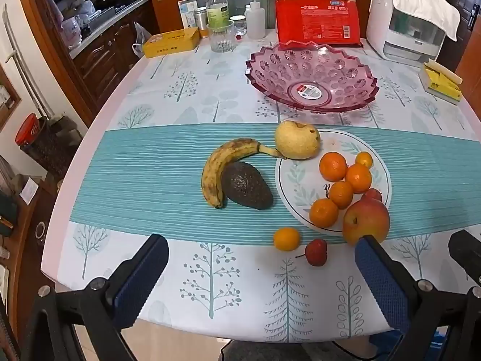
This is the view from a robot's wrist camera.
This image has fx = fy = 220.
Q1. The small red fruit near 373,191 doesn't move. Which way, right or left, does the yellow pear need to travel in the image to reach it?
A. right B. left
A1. A

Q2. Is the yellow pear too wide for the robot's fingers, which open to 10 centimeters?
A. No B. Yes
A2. A

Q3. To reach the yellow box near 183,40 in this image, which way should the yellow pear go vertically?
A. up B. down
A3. A

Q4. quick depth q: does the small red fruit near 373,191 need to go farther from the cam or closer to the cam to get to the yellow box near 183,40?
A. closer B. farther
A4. B

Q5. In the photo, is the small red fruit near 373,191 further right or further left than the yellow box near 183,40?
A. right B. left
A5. A

